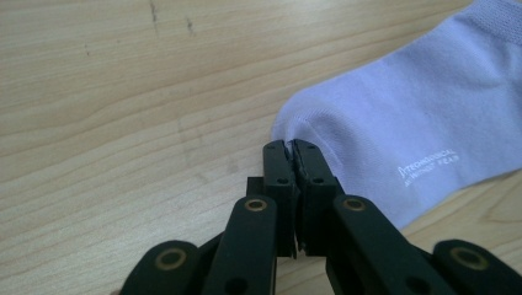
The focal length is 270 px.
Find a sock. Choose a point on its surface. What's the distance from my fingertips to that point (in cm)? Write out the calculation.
Where the fingertips would meet: pixel (283, 165), depth: about 11.4 cm
Sock: pixel (410, 121), depth: about 14.3 cm
Forward = object depth - fingertip depth = 14.3 - 11.4 = 2.9 cm
Right of the fingertips: about 7.1 cm
Down from the fingertips: about -2.2 cm
Total distance = sqrt(forward^2 + right^2 + down^2) = sqrt(2.9^2 + 7.1^2 + (-2.2)^2) = 8.0 cm
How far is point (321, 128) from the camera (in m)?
0.120
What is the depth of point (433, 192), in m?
0.126
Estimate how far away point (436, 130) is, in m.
0.142
